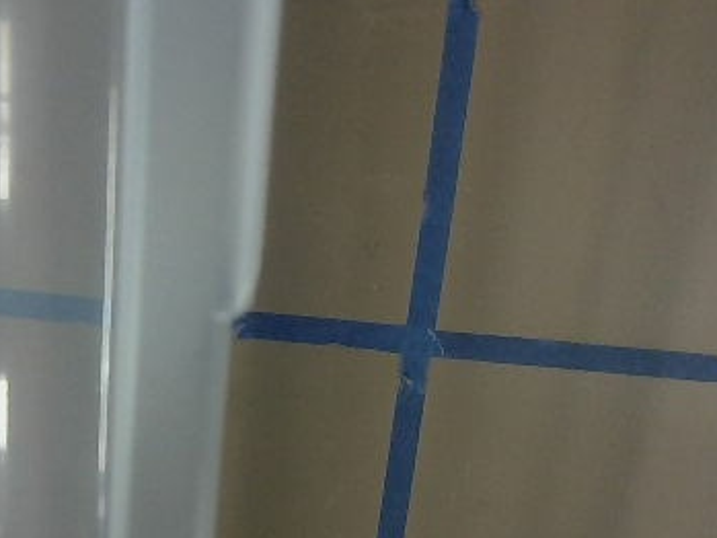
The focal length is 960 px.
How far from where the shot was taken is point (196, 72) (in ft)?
0.978

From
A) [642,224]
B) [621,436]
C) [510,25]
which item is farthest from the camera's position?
[621,436]

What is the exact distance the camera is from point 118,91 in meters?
0.299

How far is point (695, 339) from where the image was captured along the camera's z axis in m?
0.331

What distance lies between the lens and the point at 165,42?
0.295m

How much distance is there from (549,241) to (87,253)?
6.01 inches

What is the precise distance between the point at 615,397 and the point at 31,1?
23.2 centimetres

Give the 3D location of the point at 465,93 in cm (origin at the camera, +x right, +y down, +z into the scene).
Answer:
(3.3, -5.5, 30.3)

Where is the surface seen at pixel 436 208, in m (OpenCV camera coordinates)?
(0.025, -0.020, 0.314)

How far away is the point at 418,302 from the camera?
32.3cm

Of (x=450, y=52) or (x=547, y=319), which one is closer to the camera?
(x=450, y=52)

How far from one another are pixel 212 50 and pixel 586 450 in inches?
7.41

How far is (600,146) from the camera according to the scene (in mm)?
310

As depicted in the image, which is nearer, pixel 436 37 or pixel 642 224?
pixel 436 37

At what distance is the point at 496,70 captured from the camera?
30.2 cm

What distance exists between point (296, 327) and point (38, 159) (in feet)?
0.330

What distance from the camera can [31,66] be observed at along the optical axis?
0.969 feet

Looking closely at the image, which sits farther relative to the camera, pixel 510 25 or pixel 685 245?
pixel 685 245

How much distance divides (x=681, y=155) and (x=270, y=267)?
5.39 inches

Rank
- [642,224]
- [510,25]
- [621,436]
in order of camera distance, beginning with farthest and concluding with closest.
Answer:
[621,436], [642,224], [510,25]

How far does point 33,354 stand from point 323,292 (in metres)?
0.102

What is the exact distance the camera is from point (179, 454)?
0.337m

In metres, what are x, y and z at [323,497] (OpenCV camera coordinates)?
(-0.013, 0.083, 0.344)
